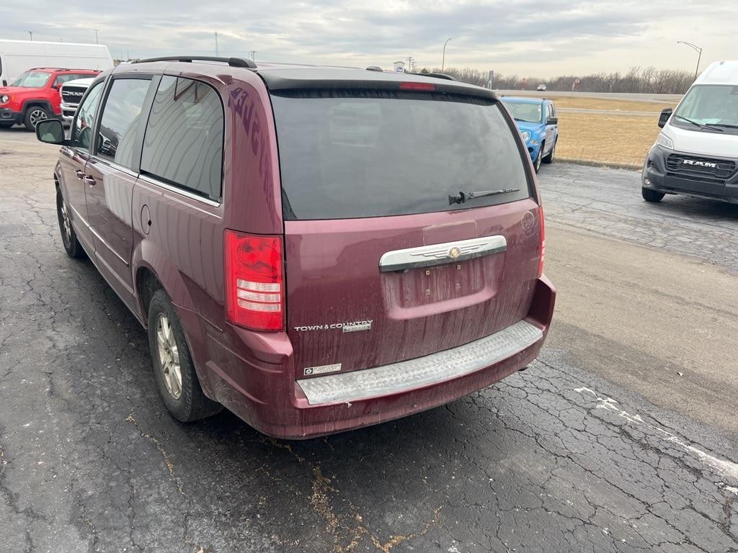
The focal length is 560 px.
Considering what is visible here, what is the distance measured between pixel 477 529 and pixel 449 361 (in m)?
0.74

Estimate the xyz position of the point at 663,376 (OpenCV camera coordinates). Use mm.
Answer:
(2041, 692, 3852)

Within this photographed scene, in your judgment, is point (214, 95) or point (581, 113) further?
point (581, 113)

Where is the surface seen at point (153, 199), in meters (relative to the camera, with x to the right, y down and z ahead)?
(-1.14, -0.40, 2.93)

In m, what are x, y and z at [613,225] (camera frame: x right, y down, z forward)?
(3.77, -0.79, 8.56)

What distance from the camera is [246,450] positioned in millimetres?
2848

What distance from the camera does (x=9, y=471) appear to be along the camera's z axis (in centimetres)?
262

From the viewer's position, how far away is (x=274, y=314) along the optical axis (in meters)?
2.23

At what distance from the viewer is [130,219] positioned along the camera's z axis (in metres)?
3.27

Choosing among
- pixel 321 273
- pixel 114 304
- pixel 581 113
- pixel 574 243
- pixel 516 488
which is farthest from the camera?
pixel 581 113

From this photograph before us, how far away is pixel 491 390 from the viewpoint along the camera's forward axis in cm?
358

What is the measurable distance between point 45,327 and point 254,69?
9.29 feet

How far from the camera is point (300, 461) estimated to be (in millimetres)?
2793

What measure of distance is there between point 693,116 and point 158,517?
10570 millimetres

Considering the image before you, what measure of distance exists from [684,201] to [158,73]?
1040 centimetres

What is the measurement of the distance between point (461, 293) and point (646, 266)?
471 centimetres

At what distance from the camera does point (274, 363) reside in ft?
7.29

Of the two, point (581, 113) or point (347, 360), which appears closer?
point (347, 360)

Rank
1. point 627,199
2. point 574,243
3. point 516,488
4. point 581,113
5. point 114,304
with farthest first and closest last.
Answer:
1. point 581,113
2. point 627,199
3. point 574,243
4. point 114,304
5. point 516,488

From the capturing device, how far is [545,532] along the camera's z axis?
240 centimetres

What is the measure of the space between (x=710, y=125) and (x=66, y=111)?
17460 mm

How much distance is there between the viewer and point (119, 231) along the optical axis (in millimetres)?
3504

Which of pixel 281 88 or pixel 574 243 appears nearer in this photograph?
pixel 281 88
